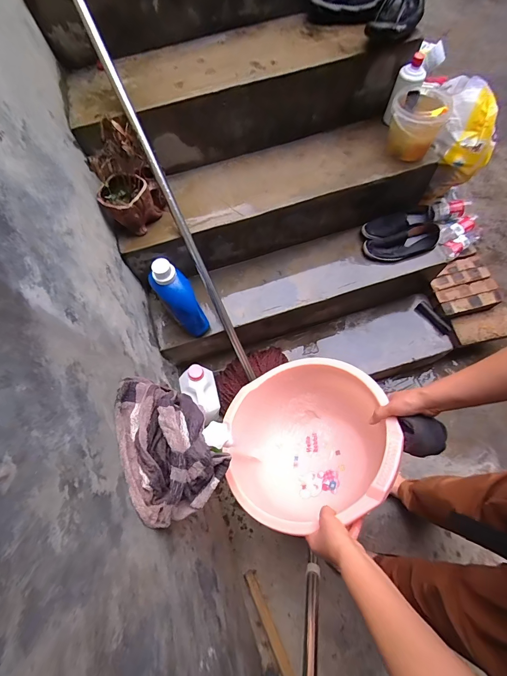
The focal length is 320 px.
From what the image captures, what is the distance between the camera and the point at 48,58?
2.710ft

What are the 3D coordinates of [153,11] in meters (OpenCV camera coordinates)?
(-0.277, -0.905, 0.891)

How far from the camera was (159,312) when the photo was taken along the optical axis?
3.574 feet

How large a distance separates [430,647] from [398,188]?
1.123m

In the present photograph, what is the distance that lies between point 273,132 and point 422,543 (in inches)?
56.26

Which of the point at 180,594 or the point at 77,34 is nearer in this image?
the point at 180,594

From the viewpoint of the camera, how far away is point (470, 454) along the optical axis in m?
1.209

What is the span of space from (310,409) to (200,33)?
1129 millimetres

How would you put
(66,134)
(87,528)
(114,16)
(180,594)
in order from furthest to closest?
(114,16) > (66,134) > (180,594) > (87,528)

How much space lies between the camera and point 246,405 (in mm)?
744

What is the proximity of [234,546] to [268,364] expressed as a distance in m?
0.640

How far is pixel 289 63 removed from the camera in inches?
36.01

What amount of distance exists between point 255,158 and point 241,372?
708 millimetres

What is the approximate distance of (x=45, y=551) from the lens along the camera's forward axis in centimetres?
31.3

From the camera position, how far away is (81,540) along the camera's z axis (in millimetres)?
369

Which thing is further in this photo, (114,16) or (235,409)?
(114,16)

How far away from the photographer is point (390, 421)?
22.80 inches

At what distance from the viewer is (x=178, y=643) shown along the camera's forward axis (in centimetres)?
50.9

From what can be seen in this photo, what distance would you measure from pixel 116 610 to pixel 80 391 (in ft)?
0.926

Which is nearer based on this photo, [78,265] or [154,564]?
[154,564]

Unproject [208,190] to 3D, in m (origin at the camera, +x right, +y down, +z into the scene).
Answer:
(-0.143, -0.463, 1.009)

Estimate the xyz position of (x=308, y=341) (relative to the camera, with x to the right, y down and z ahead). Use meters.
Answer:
(0.220, 0.014, 1.281)

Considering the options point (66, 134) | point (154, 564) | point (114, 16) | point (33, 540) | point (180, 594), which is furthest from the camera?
point (114, 16)
